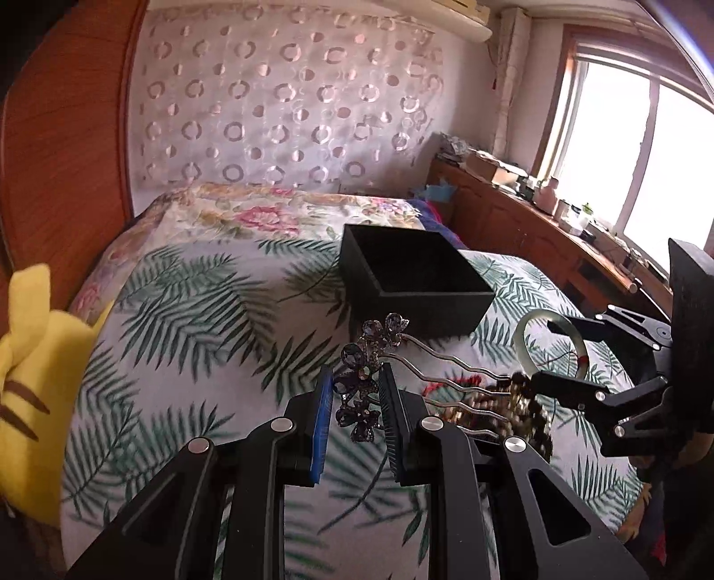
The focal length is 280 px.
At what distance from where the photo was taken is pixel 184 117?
130.1 centimetres

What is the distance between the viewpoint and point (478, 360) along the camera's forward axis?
0.252 meters

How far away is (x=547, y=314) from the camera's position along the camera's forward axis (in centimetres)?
17.9

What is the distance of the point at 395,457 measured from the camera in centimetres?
7.3

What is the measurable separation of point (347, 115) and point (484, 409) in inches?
81.96

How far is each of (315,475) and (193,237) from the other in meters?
0.963

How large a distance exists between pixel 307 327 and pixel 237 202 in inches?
44.07

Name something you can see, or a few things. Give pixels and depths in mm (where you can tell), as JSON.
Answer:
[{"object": "bangle", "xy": [535, 316]}, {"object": "yellow plush toy", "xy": [31, 365]}, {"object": "palm-leaf bedspread", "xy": [187, 312], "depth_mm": 227}, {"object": "low wooden cabinet", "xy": [512, 214], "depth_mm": 1388}, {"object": "hair comb", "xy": [379, 333]}, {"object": "box", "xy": [419, 285]}]

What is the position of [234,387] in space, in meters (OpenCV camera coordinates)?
(-0.091, 0.062, 0.183)

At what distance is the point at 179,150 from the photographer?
144.3 cm

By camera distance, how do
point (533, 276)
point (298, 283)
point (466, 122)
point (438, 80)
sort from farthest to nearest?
point (466, 122) > point (438, 80) > point (533, 276) > point (298, 283)

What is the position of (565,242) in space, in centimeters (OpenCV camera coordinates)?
(106.2, -30.9, 107.3)

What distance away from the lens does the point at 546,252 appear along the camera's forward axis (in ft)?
3.914

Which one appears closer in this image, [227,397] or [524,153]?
[227,397]

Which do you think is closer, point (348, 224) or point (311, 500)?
point (311, 500)

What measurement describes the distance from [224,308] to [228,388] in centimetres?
8.9

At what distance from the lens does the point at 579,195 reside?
1.329 meters

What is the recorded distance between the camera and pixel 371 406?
123 millimetres
